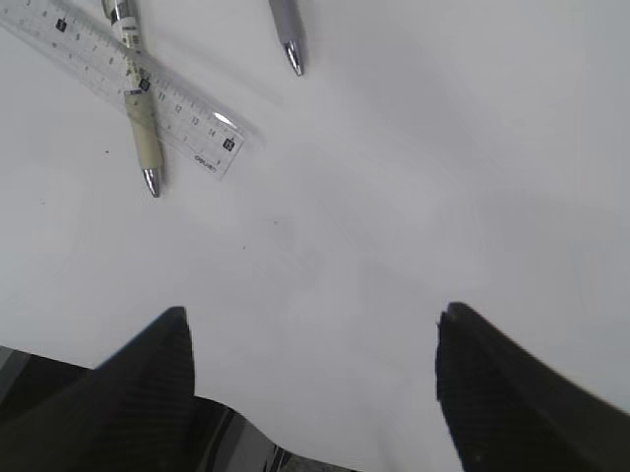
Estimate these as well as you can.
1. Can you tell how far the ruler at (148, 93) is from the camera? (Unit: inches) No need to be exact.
~9 in
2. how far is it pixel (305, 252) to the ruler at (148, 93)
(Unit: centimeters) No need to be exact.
~11 cm
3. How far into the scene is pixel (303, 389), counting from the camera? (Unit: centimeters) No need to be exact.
~29 cm
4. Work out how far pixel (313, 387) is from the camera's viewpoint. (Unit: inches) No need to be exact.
~12 in
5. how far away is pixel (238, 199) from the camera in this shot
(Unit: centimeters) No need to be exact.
~26 cm
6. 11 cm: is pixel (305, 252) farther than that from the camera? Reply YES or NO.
YES
